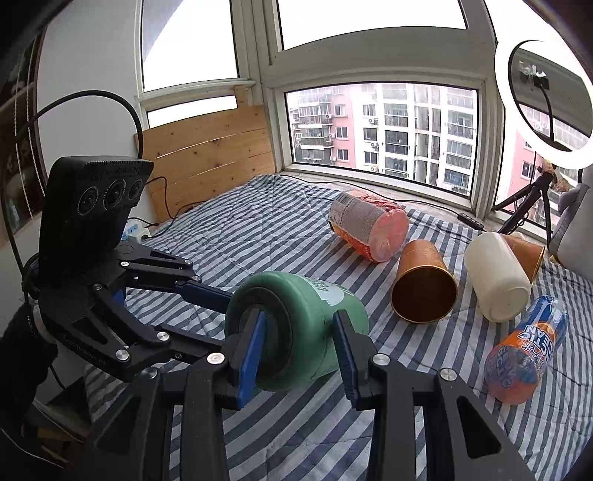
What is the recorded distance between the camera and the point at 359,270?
0.983 ft

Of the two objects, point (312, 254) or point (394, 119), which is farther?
point (394, 119)

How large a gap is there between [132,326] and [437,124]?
66.1 centimetres

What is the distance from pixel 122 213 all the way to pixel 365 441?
25.1cm

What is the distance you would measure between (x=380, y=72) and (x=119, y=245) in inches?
24.82

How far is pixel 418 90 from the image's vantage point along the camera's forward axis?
402mm

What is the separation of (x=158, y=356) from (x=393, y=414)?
107 millimetres

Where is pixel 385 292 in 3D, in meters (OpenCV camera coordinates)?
(0.107, 0.042, 0.262)

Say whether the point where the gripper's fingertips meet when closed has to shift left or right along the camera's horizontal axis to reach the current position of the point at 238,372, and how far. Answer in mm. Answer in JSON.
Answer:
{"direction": "left", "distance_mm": 20}

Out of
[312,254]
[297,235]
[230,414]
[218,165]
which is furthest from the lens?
[218,165]

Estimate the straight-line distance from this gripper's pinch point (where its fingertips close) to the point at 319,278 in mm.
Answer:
173

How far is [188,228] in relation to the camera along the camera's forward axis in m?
0.478

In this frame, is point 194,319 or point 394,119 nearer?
point 194,319

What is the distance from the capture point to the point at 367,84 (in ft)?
1.572

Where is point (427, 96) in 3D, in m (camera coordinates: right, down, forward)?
(0.325, -0.401, 0.394)

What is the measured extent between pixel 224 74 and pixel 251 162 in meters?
0.365

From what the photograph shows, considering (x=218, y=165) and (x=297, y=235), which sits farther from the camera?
(x=218, y=165)

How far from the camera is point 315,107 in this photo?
25.23 inches

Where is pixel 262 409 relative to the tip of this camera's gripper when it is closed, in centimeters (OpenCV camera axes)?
(-3.1, 9.3, 3.3)

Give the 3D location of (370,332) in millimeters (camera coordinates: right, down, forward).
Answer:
(76, 77, 219)

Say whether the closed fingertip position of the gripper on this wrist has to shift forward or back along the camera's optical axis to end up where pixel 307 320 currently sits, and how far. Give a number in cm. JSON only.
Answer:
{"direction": "back", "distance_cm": 2.0}

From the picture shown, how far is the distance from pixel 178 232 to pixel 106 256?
14.73 inches

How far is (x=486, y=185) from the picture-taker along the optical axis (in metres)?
0.368

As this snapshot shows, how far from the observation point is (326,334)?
114mm

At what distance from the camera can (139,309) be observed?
0.270m

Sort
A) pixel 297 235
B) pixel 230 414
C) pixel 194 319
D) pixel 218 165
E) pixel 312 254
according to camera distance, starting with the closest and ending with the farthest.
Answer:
pixel 230 414, pixel 194 319, pixel 312 254, pixel 297 235, pixel 218 165

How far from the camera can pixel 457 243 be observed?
1.061 ft
